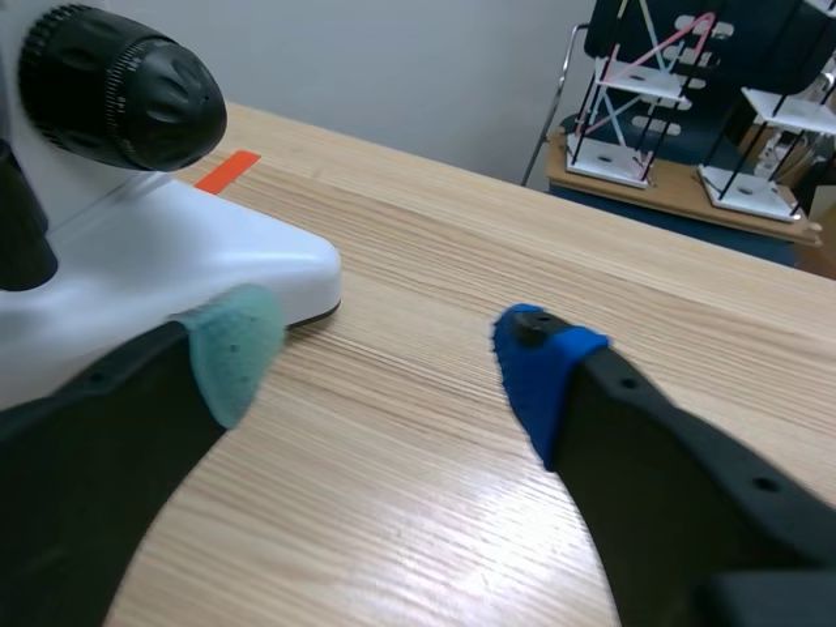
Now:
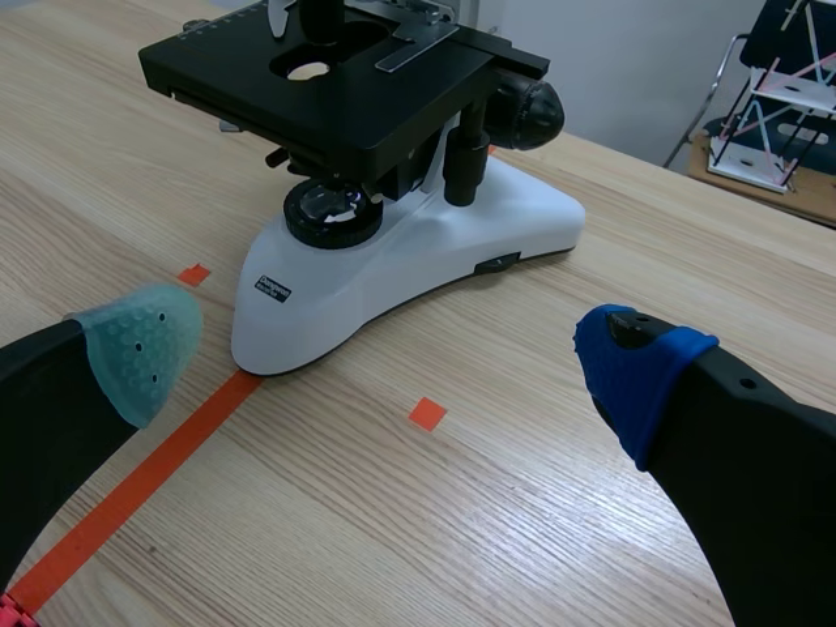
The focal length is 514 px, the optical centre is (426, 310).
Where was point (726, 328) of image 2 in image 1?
hidden
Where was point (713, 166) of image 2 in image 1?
[572, 165]
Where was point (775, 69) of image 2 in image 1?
[616, 57]
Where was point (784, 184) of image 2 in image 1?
[644, 179]
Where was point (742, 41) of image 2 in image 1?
[583, 31]
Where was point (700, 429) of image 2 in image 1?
on the gripper
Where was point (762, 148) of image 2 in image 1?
[617, 142]
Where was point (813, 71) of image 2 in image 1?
[653, 58]
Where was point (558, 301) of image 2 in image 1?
[303, 404]
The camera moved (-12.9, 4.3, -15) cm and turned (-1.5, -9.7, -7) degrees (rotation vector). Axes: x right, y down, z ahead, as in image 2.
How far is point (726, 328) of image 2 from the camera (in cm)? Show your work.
Same point in image 1: hidden, so can't triangulate
Depth by eye ≈ 40.9 cm
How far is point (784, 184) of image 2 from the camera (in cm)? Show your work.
Same point in image 1: (644, 179)
Lens distortion: small
With the camera's turn undone = (644, 179) rotated by (1.5, 9.7, 7) degrees = (775, 187)
Parallax in x = 775 − 784 = -9 px, too small to triangulate
Depth by eye ≈ 103.1 cm
